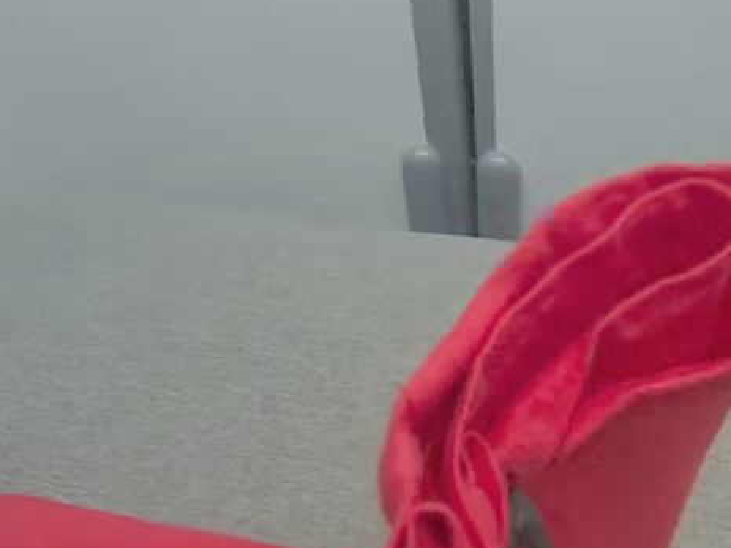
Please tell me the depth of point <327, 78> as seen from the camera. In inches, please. Somewhere near 29.0 inches.
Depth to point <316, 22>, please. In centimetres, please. 71.0 centimetres from the camera.
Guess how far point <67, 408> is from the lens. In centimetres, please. Estimated at 32.8 centimetres.
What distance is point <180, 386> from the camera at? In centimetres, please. It's about 33.1 centimetres away.
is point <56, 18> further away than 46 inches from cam No.
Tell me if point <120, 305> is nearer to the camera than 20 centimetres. No.
